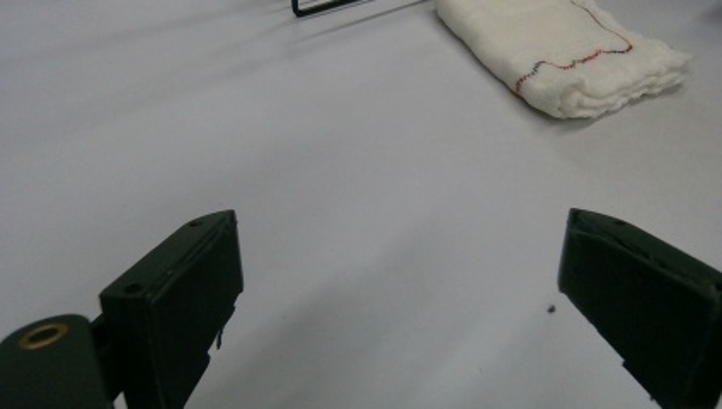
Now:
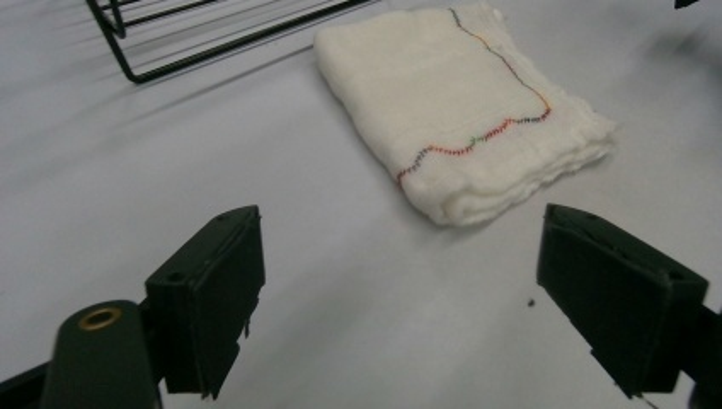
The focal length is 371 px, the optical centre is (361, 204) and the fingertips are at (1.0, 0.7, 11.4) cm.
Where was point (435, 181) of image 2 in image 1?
[552, 81]
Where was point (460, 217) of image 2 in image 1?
[574, 108]
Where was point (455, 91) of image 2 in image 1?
[553, 28]
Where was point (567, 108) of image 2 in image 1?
[647, 45]
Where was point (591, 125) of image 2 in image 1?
[670, 57]
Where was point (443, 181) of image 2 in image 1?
[559, 80]
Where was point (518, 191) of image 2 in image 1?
[613, 101]
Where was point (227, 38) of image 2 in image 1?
out of view
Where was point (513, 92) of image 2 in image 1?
[600, 33]
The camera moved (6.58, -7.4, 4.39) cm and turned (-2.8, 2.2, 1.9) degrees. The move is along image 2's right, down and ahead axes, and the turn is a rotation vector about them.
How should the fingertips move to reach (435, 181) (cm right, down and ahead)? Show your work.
In image 1: (552, 81)
Lens distortion: small
Without the rotation = (552, 81) rotated by (2.8, -2.2, -1.9) degrees = (533, 57)
Shift in y = 57 - 181 = -124 px
Pixels from centre = 57 - 204 = -147 px
Depth = (focal length * move down - pixels from centre * move ahead) / shift = (371 * (-7.4) - (-147) * 4.39) / (-124) = (-2745.4 - (-645.33)) / (-124) = -2100.07 / (-124) = 16.9 cm
Right of the camera = (x - centre x) * depth / focal length = (435 - 361) * 16.9 / 371 = 3.4 cm
Down from the camera = (y - centre y) * depth / focal length = (181 - 204) * 16.9 / 371 = -1.0 cm
Offset = (right, down, depth) - fingertips = (3.4, -1.0, 16.9) - (1.0, 0.7, 11.4) = (2.4, -1.7, 5.5) cm
If I closed now, would that point be between the fingertips? no
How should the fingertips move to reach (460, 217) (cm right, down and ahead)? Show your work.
In image 1: (574, 108)
Lens distortion: small
Without the rotation = (574, 108) rotated by (2.8, -2.2, -1.9) degrees = (555, 84)
Shift in y = 84 - 217 = -133 px
Pixels from centre = 84 - 204 = -120 px
Depth = (focal length * move down - pixels from centre * move ahead) / shift = (371 * (-7.4) - (-120) * 4.39) / (-133) = (-2745.4 - (-526.8)) / (-133) = -2218.6 / (-133) = 16.7 cm
Right of the camera = (x - centre x) * depth / focal length = (460 - 361) * 16.7 / 371 = 4.5 cm
Down from the camera = (y - centre y) * depth / focal length = (217 - 204) * 16.7 / 371 = 0.6 cm
Offset = (right, down, depth) - fingertips = (4.5, 0.6, 16.7) - (1.0, 0.7, 11.4) = (3.5, -0.1, 5.3) cm
If I closed now, would that point be between the fingertips? no
